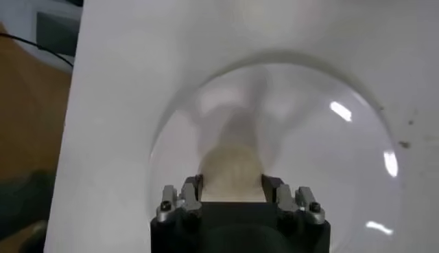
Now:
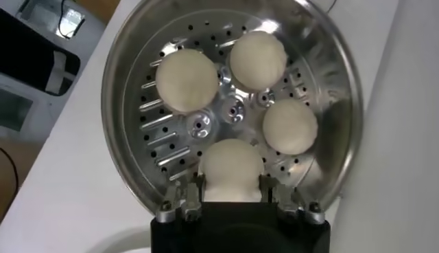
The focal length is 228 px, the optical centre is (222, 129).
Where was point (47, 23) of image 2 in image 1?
out of view
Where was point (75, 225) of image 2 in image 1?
[157, 58]
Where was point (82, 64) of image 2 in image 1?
out of view
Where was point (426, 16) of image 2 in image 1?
out of view
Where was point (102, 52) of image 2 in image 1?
out of view
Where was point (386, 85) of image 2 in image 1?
out of view
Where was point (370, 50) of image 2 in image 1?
out of view
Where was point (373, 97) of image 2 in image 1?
out of view
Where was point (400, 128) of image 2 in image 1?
out of view
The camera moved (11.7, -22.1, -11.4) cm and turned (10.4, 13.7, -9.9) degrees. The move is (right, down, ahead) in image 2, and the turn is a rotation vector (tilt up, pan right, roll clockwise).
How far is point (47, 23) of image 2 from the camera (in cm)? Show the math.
In image 1: out of view, so can't triangulate
Depth by eye ≈ 87.0 cm
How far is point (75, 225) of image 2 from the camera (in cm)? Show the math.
In image 1: (157, 58)
Lens distortion: small
With the camera's turn undone = (157, 58) rotated by (-10.4, -13.7, 9.9) degrees = (108, 82)
Disparity in y = 82 - 225 = -143 px
Pixels from centre = 82 - 129 = -47 px
Depth = (focal length * move down - pixels from centre * move ahead) / disparity = (228 * (-22.1) - (-47) * (-11.4)) / (-143) = (-5038.8 - 535.8) / (-143) = -5574.6 / (-143) = 39.0 cm
